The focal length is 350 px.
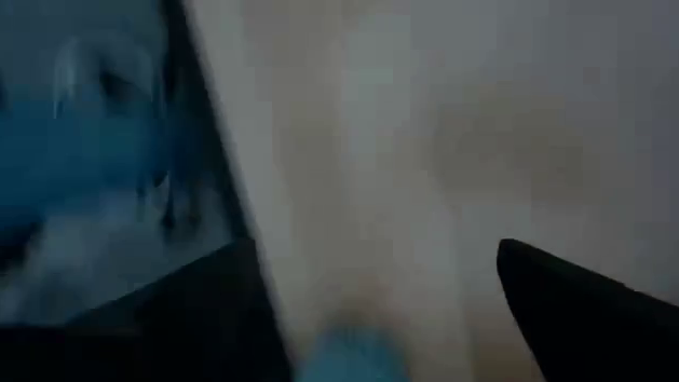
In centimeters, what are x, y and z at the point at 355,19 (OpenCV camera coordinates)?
(0.8, -8.3, 17.0)

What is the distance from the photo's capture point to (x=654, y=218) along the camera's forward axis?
0.15 m

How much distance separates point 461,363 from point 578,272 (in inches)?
5.43

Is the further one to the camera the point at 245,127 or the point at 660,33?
the point at 245,127

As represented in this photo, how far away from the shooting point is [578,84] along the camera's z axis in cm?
14.5

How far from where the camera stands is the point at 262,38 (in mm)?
189

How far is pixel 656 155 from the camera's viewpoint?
0.14 metres

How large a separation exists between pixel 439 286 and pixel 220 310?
13.5 centimetres

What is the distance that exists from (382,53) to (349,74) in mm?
20

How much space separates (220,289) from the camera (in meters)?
0.08

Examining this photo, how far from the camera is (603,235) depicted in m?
0.15

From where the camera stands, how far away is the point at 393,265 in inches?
7.63

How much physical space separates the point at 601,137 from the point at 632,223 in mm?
40

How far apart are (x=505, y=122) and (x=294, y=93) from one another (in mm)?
107

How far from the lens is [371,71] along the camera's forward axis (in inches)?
6.83

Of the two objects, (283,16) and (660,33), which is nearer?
(660,33)

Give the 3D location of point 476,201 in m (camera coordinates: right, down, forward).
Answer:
(0.067, 0.005, 0.170)

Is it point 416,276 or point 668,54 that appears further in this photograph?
point 416,276

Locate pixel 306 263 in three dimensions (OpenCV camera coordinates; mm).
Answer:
(-20, 44, 214)

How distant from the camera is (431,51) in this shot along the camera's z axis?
0.16 m

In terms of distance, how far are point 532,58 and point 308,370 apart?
18.9cm
